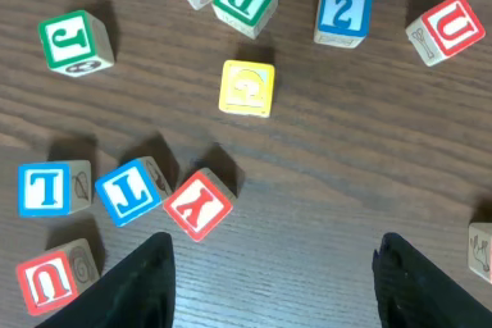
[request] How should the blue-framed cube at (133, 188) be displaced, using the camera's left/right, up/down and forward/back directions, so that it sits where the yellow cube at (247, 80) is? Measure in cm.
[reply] right 6.6, up 6.3, forward 0.4
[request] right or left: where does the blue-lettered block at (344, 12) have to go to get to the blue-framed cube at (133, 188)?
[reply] left
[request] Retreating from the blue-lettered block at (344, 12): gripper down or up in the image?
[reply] down
